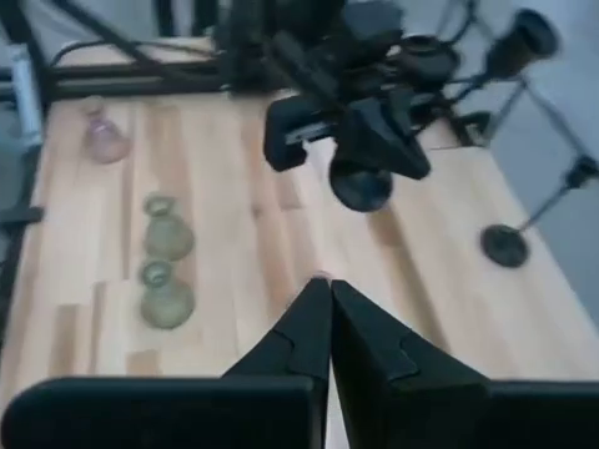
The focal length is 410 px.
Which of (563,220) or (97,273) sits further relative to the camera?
(563,220)

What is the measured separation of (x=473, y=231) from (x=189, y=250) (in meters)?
0.411

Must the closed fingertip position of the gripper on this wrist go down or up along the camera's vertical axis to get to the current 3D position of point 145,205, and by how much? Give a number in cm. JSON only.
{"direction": "up", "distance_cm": 4.3}

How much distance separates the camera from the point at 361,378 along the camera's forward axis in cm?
7.0

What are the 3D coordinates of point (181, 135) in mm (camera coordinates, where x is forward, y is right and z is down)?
(704, -207, -156)

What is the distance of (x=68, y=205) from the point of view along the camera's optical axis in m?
0.594

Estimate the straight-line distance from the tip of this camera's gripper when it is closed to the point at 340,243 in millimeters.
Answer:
504

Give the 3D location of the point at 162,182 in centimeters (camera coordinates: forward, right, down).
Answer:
(63.9, -21.8, -6.7)

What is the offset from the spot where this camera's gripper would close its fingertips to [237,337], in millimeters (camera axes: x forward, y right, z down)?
(401, -87, 124)

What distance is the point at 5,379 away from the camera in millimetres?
449

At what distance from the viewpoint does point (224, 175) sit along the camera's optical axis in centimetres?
66.2

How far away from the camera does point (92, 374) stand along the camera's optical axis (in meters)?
0.465

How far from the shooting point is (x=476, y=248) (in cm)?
57.5

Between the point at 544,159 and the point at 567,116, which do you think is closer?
the point at 544,159

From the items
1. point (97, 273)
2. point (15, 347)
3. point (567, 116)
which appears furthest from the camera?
point (567, 116)

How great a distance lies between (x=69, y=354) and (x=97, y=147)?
1.069 feet

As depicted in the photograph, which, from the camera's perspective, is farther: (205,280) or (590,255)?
(590,255)

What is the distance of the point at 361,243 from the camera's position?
0.615m

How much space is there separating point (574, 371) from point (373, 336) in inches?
21.57

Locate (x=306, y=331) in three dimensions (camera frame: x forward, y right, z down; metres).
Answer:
(0.073, 0.001, 0.019)

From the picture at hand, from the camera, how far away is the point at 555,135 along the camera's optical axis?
2.233 metres

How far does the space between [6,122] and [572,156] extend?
2795 mm

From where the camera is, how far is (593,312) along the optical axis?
1.592 metres

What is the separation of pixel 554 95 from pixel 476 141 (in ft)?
7.195

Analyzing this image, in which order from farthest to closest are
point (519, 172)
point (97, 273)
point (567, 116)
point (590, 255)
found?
point (567, 116) > point (519, 172) > point (590, 255) > point (97, 273)

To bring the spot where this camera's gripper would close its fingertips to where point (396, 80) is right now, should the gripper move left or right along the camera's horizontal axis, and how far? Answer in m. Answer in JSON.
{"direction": "right", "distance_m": 0.066}

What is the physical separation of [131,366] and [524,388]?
1.692 feet
